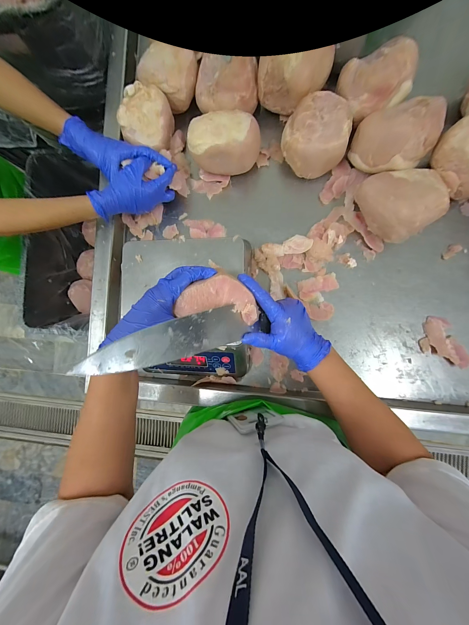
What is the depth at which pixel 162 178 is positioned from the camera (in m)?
0.470

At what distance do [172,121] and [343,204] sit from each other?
405 millimetres

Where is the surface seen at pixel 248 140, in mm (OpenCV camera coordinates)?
(26, -323, 451)

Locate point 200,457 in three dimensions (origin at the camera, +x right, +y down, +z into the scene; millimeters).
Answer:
(-37, 157, 261)

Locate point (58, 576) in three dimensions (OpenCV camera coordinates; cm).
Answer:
(-13.8, 20.6, 18.8)

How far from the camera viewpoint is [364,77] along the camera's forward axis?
441 mm

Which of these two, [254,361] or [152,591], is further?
[254,361]

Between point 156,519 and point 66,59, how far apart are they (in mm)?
819

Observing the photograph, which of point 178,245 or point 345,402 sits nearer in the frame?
point 345,402

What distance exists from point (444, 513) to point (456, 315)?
395mm

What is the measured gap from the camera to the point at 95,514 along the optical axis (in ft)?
0.840

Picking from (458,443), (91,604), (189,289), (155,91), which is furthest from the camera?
(458,443)

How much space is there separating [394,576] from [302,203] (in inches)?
21.83

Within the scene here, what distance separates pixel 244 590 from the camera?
150 millimetres

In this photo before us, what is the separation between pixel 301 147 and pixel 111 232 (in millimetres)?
420

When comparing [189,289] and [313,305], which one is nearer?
[189,289]

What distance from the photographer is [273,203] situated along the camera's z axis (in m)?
0.544

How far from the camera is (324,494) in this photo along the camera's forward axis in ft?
0.702

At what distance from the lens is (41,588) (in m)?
0.179

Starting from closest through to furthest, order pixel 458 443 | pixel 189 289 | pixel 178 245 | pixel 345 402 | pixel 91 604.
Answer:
pixel 91 604 → pixel 189 289 → pixel 345 402 → pixel 178 245 → pixel 458 443

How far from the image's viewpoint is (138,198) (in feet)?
1.526

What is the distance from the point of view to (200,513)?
20.0 cm

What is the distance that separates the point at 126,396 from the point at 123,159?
0.436m
